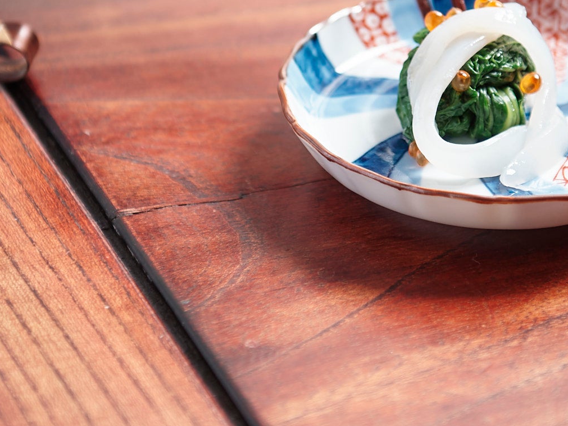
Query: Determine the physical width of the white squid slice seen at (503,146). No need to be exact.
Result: ~35 mm
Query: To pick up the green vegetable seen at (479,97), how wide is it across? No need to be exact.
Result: ~34 mm
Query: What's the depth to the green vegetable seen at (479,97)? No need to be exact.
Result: ~409 mm
